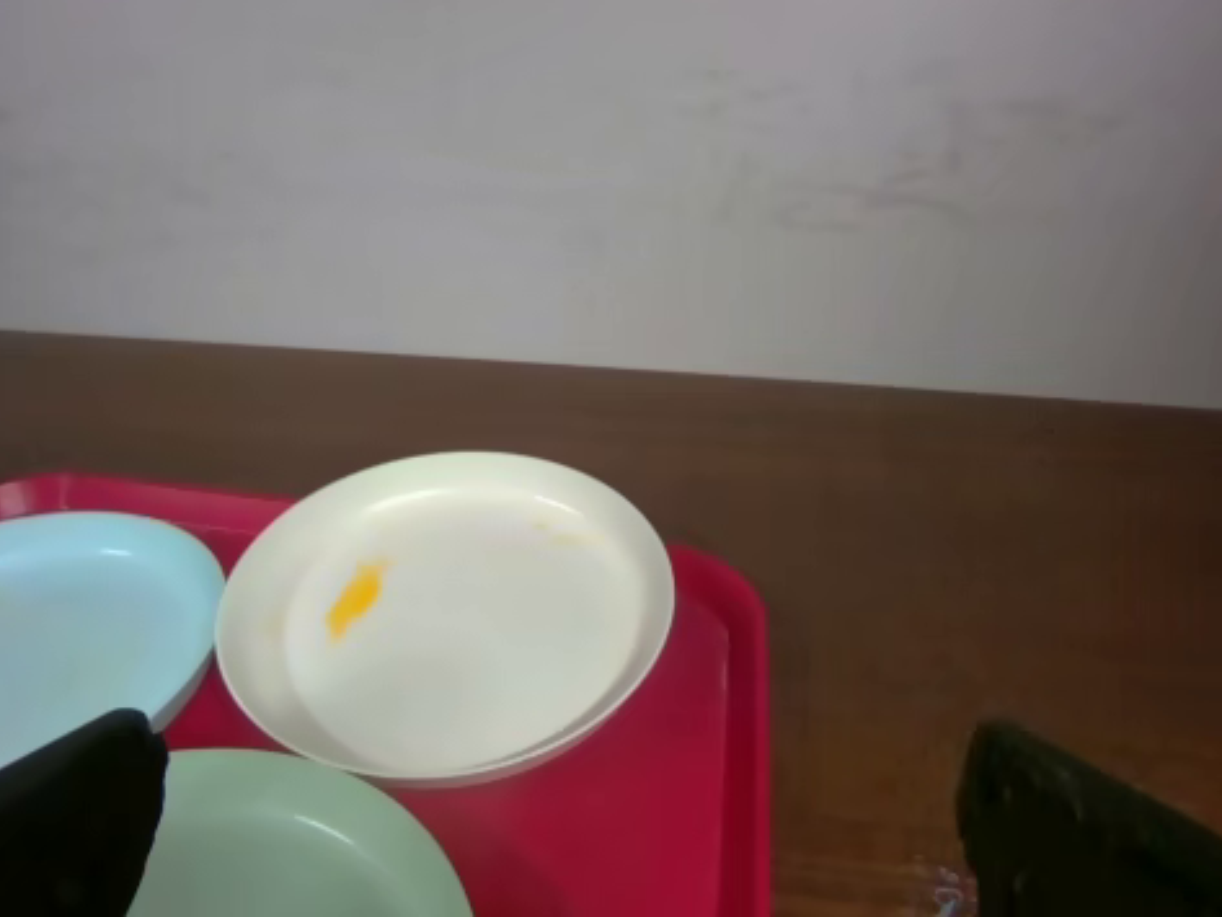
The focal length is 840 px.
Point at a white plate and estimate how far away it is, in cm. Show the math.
Position in the image: (445, 608)
Edge pixels: (220, 618), (670, 618)
Size in the image = 670 − 220 = 450 px
Actual size ≈ 18.4 cm
Depth = focal length × actual size ÷ size in the image = 840 × 18.4 ÷ 450 = 34.3 cm
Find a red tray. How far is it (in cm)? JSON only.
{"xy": [618, 835], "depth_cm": 28.0}
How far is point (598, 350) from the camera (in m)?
0.640
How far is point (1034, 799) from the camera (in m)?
0.080
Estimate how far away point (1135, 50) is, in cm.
49.9
